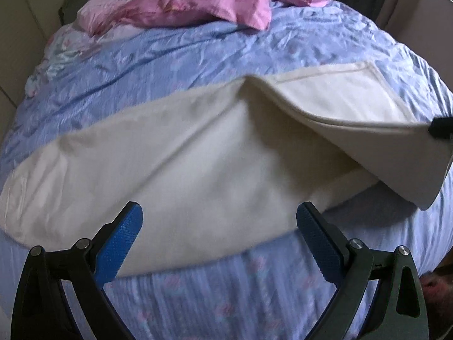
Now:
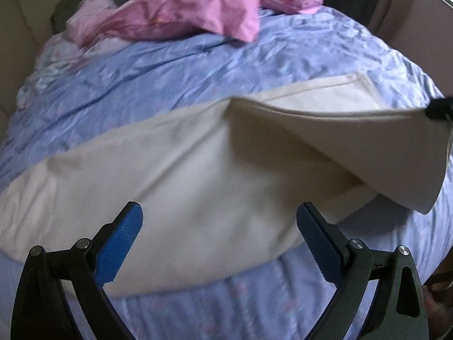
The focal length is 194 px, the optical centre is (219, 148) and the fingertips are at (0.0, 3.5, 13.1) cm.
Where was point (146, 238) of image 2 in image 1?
[159, 213]
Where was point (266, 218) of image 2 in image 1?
[283, 191]
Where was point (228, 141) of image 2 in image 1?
[245, 116]
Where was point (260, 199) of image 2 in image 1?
[277, 171]
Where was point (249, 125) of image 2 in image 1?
[264, 103]
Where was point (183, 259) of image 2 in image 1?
[200, 231]
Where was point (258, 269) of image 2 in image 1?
[276, 242]
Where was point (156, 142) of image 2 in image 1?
[174, 117]
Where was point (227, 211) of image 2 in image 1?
[246, 182]
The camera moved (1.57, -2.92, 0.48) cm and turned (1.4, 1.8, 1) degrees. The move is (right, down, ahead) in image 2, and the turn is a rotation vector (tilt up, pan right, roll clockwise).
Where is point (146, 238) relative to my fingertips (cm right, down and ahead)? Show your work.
Same point in image 1: (159, 213)
Lens distortion: too large to triangulate
Depth ≈ 21.2 cm
Right of the camera ≈ -9.1 cm
Down from the camera ≈ 11.3 cm
From the fingertips = (right, down, depth) − fingertips = (-9.1, 11.3, 21.2) − (0.0, 3.5, 13.1) = (-9.1, 7.8, 8.1) cm
Between the fingers? no
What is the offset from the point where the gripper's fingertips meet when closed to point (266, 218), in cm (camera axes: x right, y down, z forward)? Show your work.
Same point in image 1: (283, 191)
Lens distortion: too large to triangulate
Depth ≈ 20.8 cm
Right of the camera ≈ 5.4 cm
Down from the camera ≈ 8.0 cm
From the fingertips = (right, down, depth) − fingertips = (5.4, 8.0, 20.8) − (0.0, 3.5, 13.1) = (5.4, 4.5, 7.7) cm
Between the fingers? no
